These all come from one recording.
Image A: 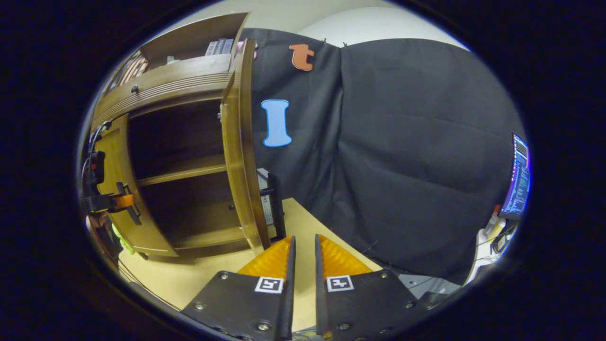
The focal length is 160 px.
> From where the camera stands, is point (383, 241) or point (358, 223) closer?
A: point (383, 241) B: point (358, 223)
A
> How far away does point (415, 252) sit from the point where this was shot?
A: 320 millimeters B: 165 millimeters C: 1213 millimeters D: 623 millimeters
D
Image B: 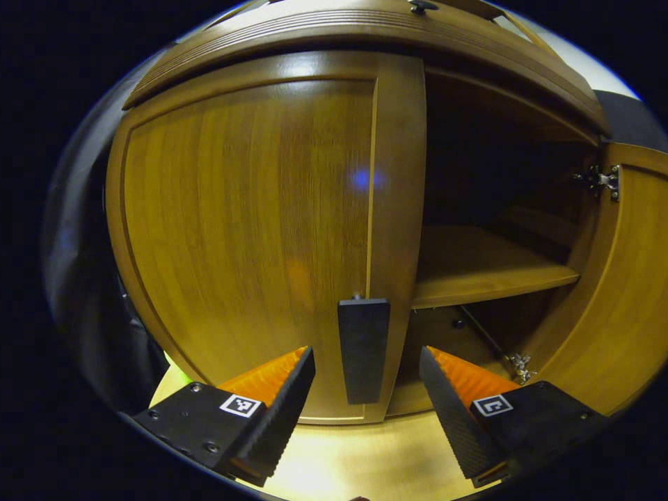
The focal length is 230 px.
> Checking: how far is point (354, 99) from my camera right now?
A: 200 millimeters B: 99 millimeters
B
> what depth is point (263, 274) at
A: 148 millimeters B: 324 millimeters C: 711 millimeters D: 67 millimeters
A
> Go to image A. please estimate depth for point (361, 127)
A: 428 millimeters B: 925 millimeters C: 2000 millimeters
B
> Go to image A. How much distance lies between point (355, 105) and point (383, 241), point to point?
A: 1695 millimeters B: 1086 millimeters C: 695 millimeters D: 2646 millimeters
B
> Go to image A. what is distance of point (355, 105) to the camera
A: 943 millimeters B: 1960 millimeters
A
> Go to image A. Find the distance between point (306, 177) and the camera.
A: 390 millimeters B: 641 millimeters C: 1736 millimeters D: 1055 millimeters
D
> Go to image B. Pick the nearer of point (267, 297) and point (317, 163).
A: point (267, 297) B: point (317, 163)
B
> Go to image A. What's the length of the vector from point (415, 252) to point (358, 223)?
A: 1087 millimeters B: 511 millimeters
B
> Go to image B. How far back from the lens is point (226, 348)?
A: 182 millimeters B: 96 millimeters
A
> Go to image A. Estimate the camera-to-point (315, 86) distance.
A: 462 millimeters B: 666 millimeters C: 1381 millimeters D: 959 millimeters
D
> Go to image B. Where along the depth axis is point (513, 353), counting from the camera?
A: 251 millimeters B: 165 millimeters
A
